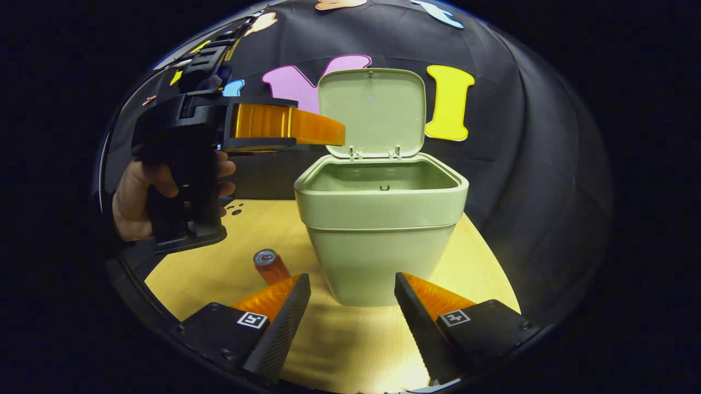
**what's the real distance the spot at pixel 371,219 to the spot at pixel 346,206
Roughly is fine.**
Around 0.03m.

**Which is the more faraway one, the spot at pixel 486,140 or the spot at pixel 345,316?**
The spot at pixel 486,140 is deeper.

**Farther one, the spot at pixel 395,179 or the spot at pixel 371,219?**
It would be the spot at pixel 395,179.

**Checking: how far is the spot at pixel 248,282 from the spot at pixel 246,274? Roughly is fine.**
It comes to 0.03m.

